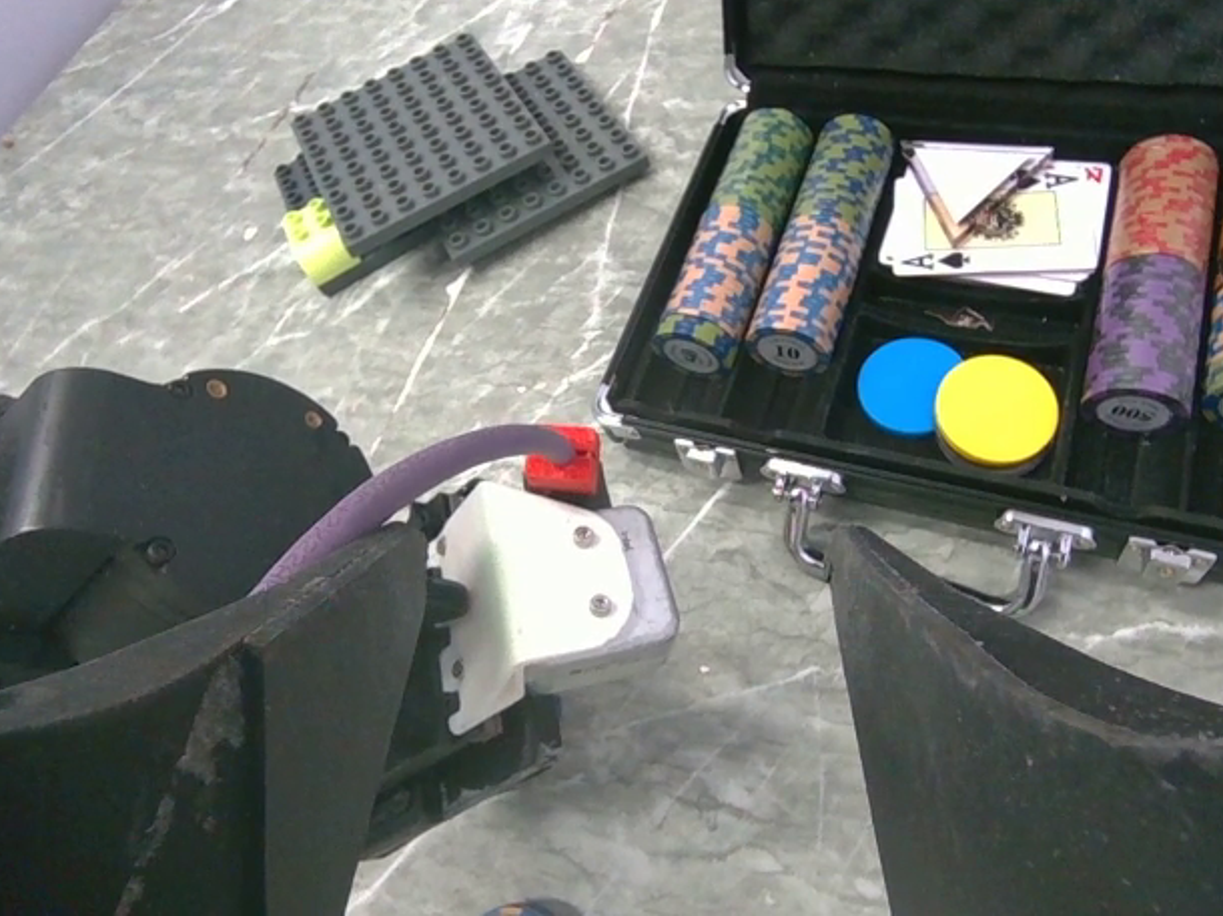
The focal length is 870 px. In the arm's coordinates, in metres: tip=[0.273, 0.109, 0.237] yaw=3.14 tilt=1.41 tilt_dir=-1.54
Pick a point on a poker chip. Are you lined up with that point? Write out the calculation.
Poker chip: pixel (812, 273)
Spot straight below the gripper: (788, 769)
Offset right in the image ≈ 0.034 m
Offset up in the image ≈ 0.202 m
Image right, in the arm's axes = (cos(yaw), sin(yaw)) = (cos(3.14), sin(3.14)) = (-1.000, 0.002)
Image up, in the arm's axes = (-sin(yaw), cos(yaw)) = (-0.002, -1.000)
Move = offset right × image right + offset up × image up = 0.034 × (-1.000, 0.002) + 0.202 × (-0.002, -1.000) = (-0.034, -0.202) m
Goal = tip + move = (0.273, 0.109) + (-0.034, -0.202) = (0.239, -0.093) m
Distance to move = √((-0.034)² + (-0.202)²) = 0.205 m
Lined up (within 0.02 m)? 0.205 ≥ 0.02, so no
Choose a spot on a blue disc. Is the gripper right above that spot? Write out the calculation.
Blue disc: pixel (903, 373)
Spot straight below the gripper: (788, 769)
Offset right in the image ≈ 0.068 m
Offset up in the image ≈ 0.165 m
Image right, in the arm's axes = (cos(yaw), sin(yaw)) = (cos(3.14), sin(3.14)) = (-1.000, 0.002)
Image up, in the arm's axes = (-sin(yaw), cos(yaw)) = (-0.002, -1.000)
Move = offset right × image right + offset up × image up = 0.068 × (-1.000, 0.002) + 0.165 × (-0.002, -1.000) = (-0.068, -0.165) m
Goal = tip + move = (0.273, 0.109) + (-0.068, -0.165) = (0.205, -0.056) m
Distance to move = √((-0.068)² + (-0.165)²) = 0.178 m
Lined up (within 0.02 m)? 0.178 ≥ 0.02, so no
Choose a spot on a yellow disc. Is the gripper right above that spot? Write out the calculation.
Yellow disc: pixel (997, 403)
Spot straight below the gripper: (788, 769)
Offset right in the image ≈ 0.103 m
Offset up in the image ≈ 0.138 m
Image right, in the arm's axes = (cos(yaw), sin(yaw)) = (cos(3.14), sin(3.14)) = (-1.000, 0.002)
Image up, in the arm's axes = (-sin(yaw), cos(yaw)) = (-0.002, -1.000)
Move = offset right × image right + offset up × image up = 0.103 × (-1.000, 0.002) + 0.138 × (-0.002, -1.000) = (-0.103, -0.138) m
Goal = tip + move = (0.273, 0.109) + (-0.103, -0.138) = (0.170, -0.029) m
Distance to move = √((-0.103)² + (-0.138)²) = 0.172 m
Lined up (within 0.02 m)? 0.172 ≥ 0.02, so no
